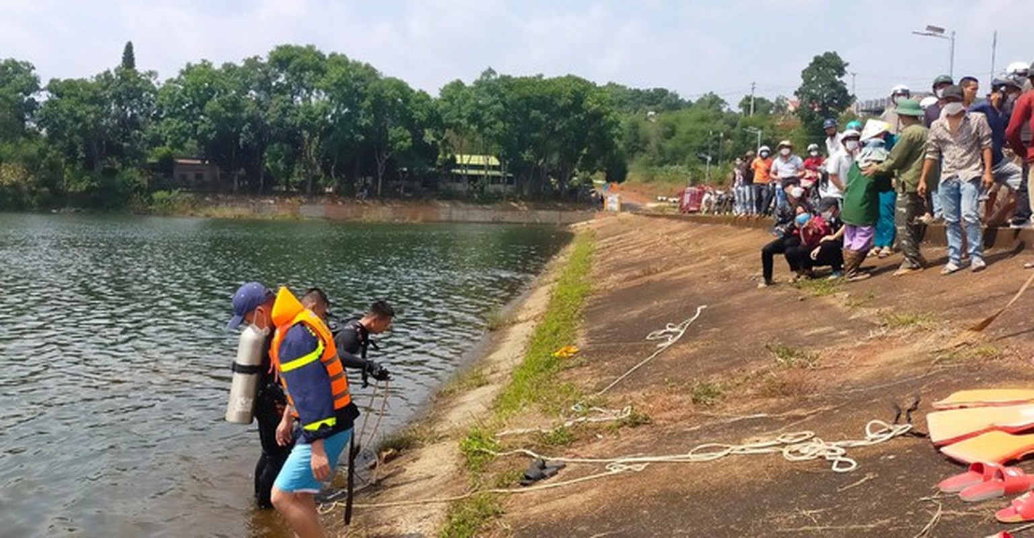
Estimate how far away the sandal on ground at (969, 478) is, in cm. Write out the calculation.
Edges: (939, 490), (999, 464)
Physical size ≈ 39.9 cm
Size in the image = √((999 − 939)² + (490 − 464)²) = 65 px
Focal length ≈ 860 px
Distance = focal length × physical size / size in the image = 860 × 39.9 / 65 = 527.9 cm
